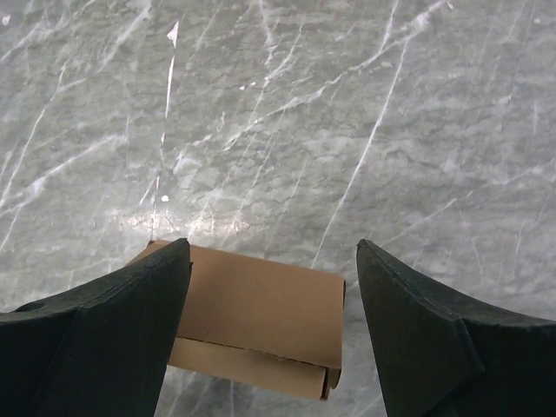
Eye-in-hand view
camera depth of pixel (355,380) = 261 millimeters
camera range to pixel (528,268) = 267 millimeters
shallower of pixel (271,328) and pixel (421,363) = Pixel (421,363)
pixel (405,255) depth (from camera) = 275 millimeters
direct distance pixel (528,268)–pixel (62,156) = 411 millimeters
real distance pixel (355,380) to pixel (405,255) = 105 millimeters
